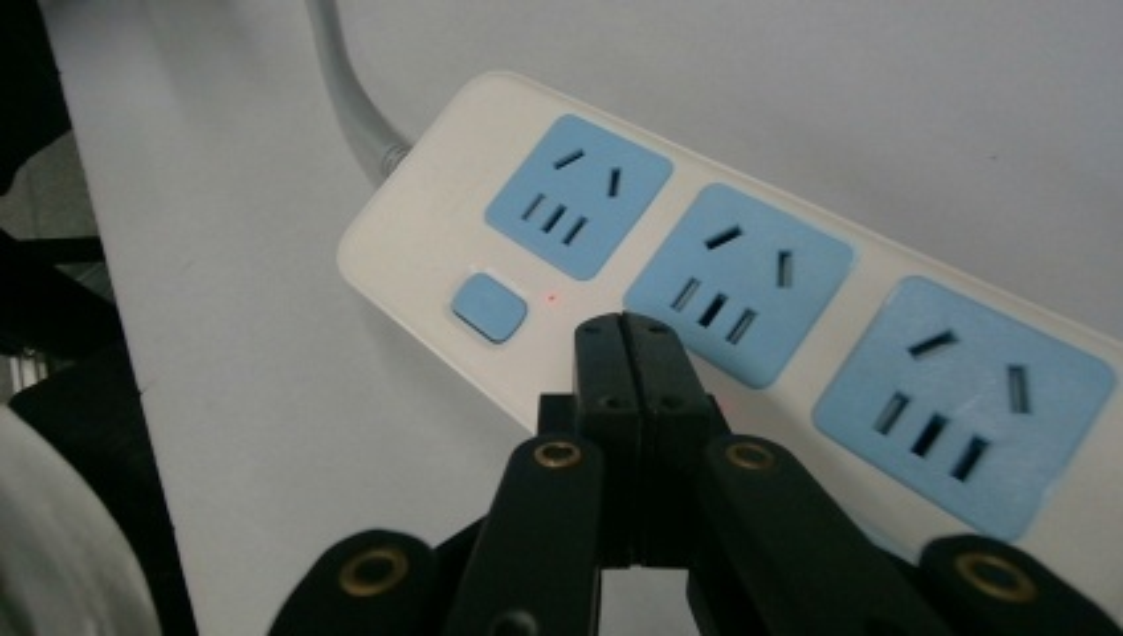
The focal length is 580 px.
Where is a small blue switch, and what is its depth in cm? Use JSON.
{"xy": [488, 308], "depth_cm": 12.9}
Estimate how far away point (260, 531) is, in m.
0.160
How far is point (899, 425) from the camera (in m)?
0.096
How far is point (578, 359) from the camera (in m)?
0.085
